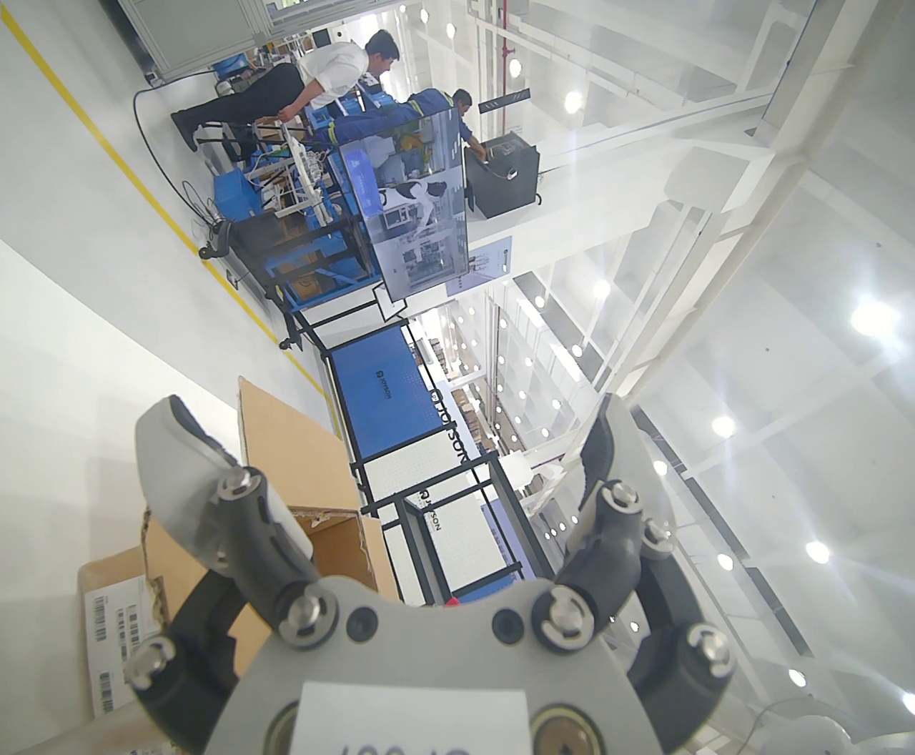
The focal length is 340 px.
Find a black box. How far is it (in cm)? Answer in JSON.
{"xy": [497, 195], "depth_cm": 360.2}
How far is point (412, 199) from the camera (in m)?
2.506
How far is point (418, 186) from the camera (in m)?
2.459
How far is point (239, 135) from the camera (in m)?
3.182
